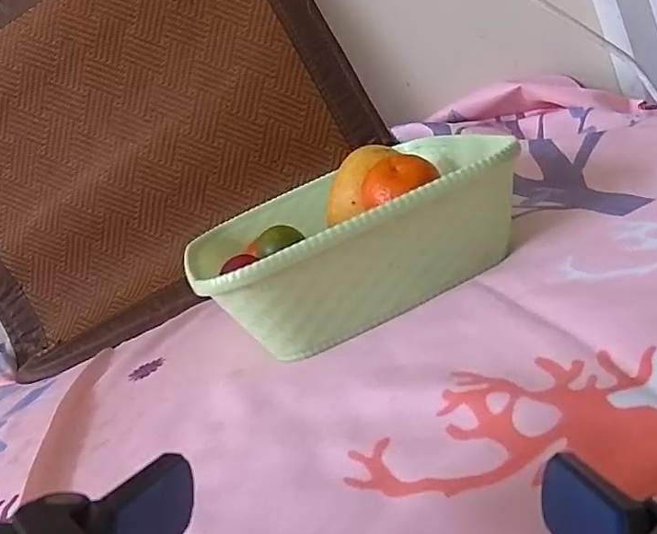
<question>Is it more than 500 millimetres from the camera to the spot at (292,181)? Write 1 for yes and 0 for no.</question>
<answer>1</answer>
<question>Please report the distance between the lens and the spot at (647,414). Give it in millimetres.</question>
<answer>185 millimetres.</answer>
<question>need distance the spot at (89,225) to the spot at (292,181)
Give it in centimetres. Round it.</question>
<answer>18 centimetres.</answer>
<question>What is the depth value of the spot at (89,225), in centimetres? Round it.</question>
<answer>59 centimetres.</answer>
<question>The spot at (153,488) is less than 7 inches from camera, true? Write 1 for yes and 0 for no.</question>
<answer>1</answer>
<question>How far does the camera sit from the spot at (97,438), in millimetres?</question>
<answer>336 millimetres.</answer>
